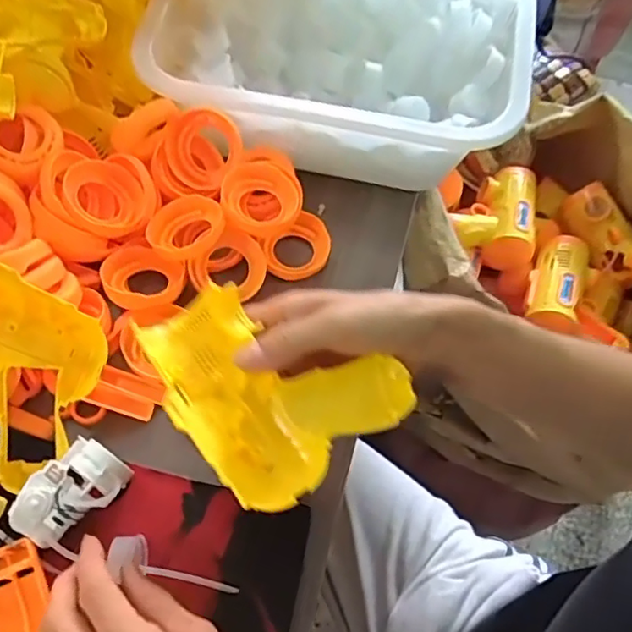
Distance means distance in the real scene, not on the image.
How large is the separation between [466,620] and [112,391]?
314 millimetres

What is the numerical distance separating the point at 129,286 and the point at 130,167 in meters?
0.09

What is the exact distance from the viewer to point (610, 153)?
77.0 centimetres

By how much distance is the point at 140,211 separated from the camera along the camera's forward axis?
0.46 meters

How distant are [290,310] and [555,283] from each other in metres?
0.46

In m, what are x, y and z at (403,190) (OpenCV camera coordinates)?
(0.072, -0.102, 0.517)

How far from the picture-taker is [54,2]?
1.459 feet

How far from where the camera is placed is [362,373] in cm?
33.3

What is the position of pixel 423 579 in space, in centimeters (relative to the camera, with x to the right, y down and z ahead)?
(8.8, 21.9, 46.3)

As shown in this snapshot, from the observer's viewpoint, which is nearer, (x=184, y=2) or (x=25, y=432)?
(x=25, y=432)

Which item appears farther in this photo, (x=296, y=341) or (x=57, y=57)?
(x=57, y=57)

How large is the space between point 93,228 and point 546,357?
0.32 metres

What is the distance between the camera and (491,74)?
0.49 meters

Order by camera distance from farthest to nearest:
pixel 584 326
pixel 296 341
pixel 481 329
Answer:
pixel 584 326 > pixel 481 329 > pixel 296 341

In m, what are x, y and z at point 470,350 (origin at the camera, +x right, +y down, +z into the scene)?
(0.090, 0.023, 0.352)

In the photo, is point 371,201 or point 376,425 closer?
point 376,425

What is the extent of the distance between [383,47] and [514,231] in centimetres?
30.6

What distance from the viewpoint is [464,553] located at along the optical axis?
490mm

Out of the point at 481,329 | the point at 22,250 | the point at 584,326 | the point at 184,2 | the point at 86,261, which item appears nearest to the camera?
the point at 481,329

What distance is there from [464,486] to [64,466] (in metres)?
0.49

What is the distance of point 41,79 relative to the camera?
1.414ft

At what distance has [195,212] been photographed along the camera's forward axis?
45.0 cm

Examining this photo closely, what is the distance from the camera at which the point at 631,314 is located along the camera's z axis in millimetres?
780
